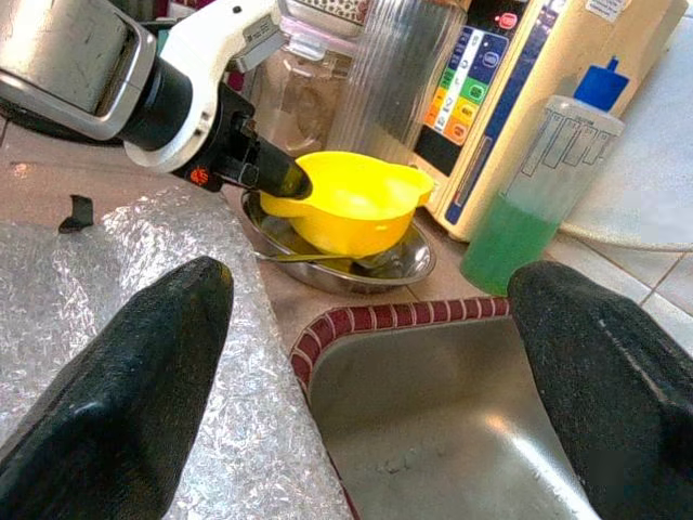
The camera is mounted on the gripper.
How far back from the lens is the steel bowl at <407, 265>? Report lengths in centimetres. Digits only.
35
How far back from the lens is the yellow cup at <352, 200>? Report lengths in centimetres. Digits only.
37
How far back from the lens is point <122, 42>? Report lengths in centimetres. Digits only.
19
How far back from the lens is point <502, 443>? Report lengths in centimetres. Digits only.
44
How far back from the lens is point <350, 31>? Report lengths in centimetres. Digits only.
44
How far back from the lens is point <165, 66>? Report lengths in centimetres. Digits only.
21
